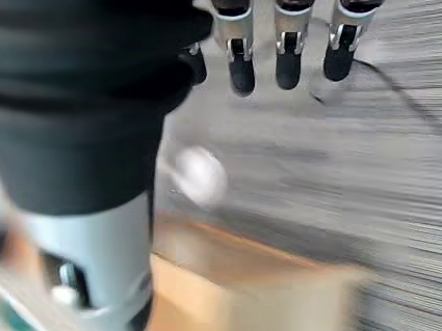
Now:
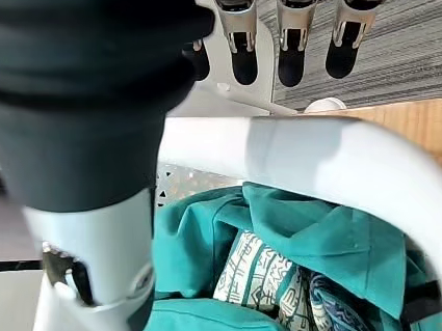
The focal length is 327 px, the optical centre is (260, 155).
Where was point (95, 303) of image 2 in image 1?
on the gripper
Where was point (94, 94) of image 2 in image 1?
on the gripper
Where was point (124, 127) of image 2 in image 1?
on the gripper
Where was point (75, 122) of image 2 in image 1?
on the gripper
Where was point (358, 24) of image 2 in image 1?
on the gripper
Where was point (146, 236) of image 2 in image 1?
on the gripper
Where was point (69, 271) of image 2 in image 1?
on the gripper
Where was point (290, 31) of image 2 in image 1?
on the gripper
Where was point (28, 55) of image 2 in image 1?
on the gripper
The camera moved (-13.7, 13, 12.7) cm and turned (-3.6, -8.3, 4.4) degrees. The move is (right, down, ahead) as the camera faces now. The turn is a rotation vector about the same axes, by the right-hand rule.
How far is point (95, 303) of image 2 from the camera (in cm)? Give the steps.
Same point in image 1: it moves with the camera, so can't triangulate
Depth by eye ≈ 6.9 cm
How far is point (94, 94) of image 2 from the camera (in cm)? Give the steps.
Same point in image 1: it moves with the camera, so can't triangulate
Depth by eye ≈ 4.9 cm
